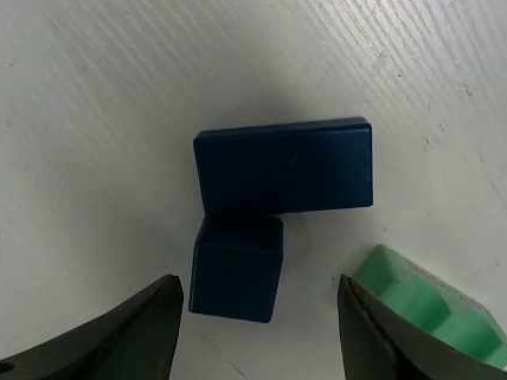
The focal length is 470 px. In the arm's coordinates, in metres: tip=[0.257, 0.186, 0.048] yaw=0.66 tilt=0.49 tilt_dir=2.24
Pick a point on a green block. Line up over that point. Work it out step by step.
Green block: at (438, 309)
Going straight down, the gripper lands at: (260, 273)
Offset right in the picture ≈ 0.066 m
Offset up in the picture ≈ -0.017 m
Picture right, in the arm's axes = (cos(yaw), sin(yaw)) = (cos(0.66), sin(0.66)) = (0.790, 0.613)
Picture up, in the arm's axes = (-sin(yaw), cos(yaw)) = (-0.613, 0.790)
Move = offset right · picture right + offset up · picture up = 0.066 · (0.790, 0.613) + (-0.017) · (-0.613, 0.790) = (0.063, 0.027) m
Target = tip + move = (0.257, 0.186) + (0.063, 0.027) = (0.320, 0.213) m
Length of the move = √(0.063² + 0.027²) = 0.069 m
Lined up to begin with (within 0.02 m)? 0.069 ≥ 0.02, so no
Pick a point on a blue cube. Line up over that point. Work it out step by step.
Blue cube: at (237, 268)
Going straight down, the gripper lands at: (260, 273)
Offset right in the picture ≈ -0.007 m
Offset up in the picture ≈ 0.002 m
Picture right, in the arm's axes = (cos(yaw), sin(yaw)) = (cos(0.66), sin(0.66)) = (0.790, 0.613)
Picture up, in the arm's axes = (-sin(yaw), cos(yaw)) = (-0.613, 0.790)
Move = offset right · picture right + offset up · picture up = -0.007 · (0.790, 0.613) + 0.002 · (-0.613, 0.790) = (-0.007, -0.003) m
Target = tip + move = (0.257, 0.186) + (-0.007, -0.003) = (0.250, 0.183) m
Length of the move = √((-0.007)² + (-0.003)²) = 0.008 m
Lined up to begin with (within 0.02 m)? 0.008 < 0.02, so yes
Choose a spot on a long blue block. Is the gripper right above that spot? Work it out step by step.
Long blue block: at (283, 166)
Going straight down, the gripper lands at: (260, 273)
Offset right in the picture ≈ 0.008 m
Offset up in the picture ≈ 0.034 m
Picture right, in the arm's axes = (cos(yaw), sin(yaw)) = (cos(0.66), sin(0.66)) = (0.790, 0.613)
Picture up, in the arm's axes = (-sin(yaw), cos(yaw)) = (-0.613, 0.790)
Move = offset right · picture right + offset up · picture up = 0.008 · (0.790, 0.613) + 0.034 · (-0.613, 0.790) = (-0.015, 0.032) m
Target = tip + move = (0.257, 0.186) + (-0.015, 0.032) = (0.242, 0.218) m
Length of the move = √((-0.015)² + 0.032²) = 0.035 m
Lined up (within 0.02 m)? 0.035 ≥ 0.02, so no
